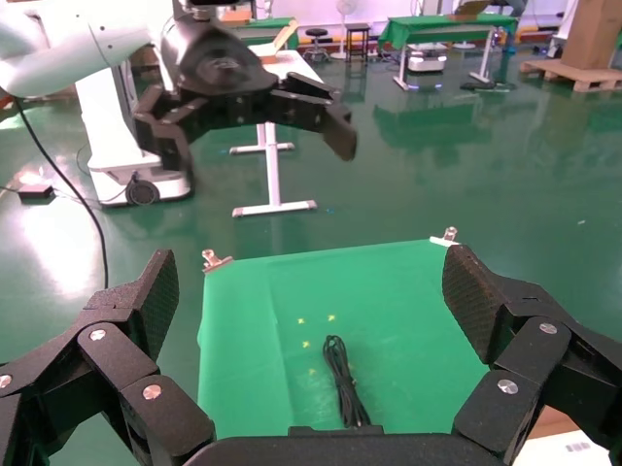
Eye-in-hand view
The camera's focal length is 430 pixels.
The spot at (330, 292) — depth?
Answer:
~0.777 meters
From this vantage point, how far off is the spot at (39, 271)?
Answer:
~0.864 meters
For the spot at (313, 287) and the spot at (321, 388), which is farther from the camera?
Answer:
the spot at (313, 287)
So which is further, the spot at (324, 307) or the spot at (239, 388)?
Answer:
the spot at (324, 307)
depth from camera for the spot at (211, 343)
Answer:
~0.664 meters
